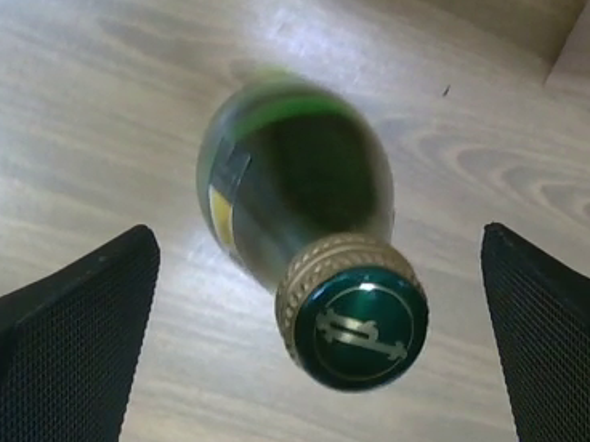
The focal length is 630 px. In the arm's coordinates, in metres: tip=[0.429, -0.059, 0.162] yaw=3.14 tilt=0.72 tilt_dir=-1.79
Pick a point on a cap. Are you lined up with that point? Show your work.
Cap: at (353, 309)
Going straight down, the gripper lands at: (315, 240)
Gap right in the image ≈ 0.002 m
Gap up in the image ≈ -0.001 m
Image right, in the arm's axes = (cos(yaw), sin(yaw)) = (cos(3.14), sin(3.14)) = (-1.000, 0.002)
Image up, in the arm's axes = (-sin(yaw), cos(yaw)) = (-0.002, -1.000)
Move = gap right × image right + gap up × image up = 0.002 × (-1.000, 0.002) + (-0.001) × (-0.002, -1.000) = (-0.002, 0.001) m
Goal = tip + move = (0.429, -0.059) + (-0.002, 0.001) = (0.427, -0.058) m
Distance to move = √((-0.002)² + 0.001²) = 0.002 m
Lined up (within 0.02 m)? 0.002 < 0.02, so yes
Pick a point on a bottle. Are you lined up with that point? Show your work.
Bottle: at (295, 181)
Going straight down, the gripper lands at: (315, 240)
Gap right in the image ≈ -0.002 m
Gap up in the image ≈ 0.011 m
Image right, in the arm's axes = (cos(yaw), sin(yaw)) = (cos(3.14), sin(3.14)) = (-1.000, 0.002)
Image up, in the arm's axes = (-sin(yaw), cos(yaw)) = (-0.002, -1.000)
Move = gap right × image right + gap up × image up = -0.002 × (-1.000, 0.002) + 0.011 × (-0.002, -1.000) = (0.002, -0.011) m
Goal = tip + move = (0.429, -0.059) + (0.002, -0.011) = (0.431, -0.070) m
Distance to move = √(0.002² + (-0.011)²) = 0.011 m
Lined up (within 0.02 m)? 0.011 < 0.02, so yes
